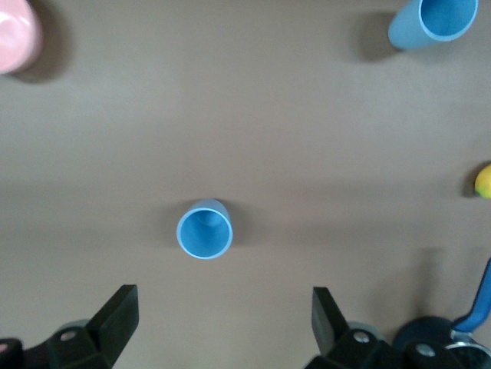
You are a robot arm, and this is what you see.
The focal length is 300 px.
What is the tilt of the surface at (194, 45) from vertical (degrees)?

90

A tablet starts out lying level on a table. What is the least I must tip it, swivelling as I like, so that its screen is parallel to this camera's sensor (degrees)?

12

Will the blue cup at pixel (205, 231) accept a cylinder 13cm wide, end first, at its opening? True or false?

false

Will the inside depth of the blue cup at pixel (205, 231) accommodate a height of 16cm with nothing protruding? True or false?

false

